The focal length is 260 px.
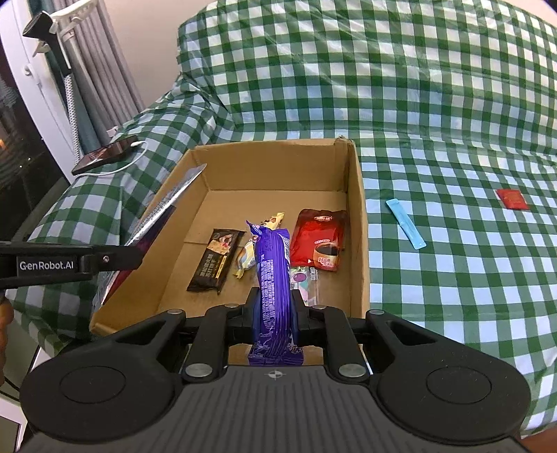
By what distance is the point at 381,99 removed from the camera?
1.726 ft

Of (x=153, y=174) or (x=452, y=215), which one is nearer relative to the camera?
(x=452, y=215)

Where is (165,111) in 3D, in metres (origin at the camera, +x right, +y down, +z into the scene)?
(-0.269, -0.296, 0.545)

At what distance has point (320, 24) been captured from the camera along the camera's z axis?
1.488 feet

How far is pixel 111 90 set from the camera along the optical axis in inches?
29.08

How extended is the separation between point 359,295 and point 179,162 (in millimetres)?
347

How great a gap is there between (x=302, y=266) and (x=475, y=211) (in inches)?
14.02

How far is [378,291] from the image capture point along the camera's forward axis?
34.1cm

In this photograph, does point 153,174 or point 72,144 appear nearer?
point 153,174

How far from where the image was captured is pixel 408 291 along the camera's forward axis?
32.9 cm

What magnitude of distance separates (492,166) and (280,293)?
0.635 m

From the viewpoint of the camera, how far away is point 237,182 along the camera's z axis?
0.477 metres

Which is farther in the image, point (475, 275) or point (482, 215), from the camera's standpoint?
point (482, 215)

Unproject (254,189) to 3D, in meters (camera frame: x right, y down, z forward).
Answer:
(-0.041, -0.080, 0.483)

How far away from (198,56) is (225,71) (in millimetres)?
91

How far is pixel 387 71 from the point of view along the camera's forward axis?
0.478 meters

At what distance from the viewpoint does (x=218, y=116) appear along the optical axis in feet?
2.061
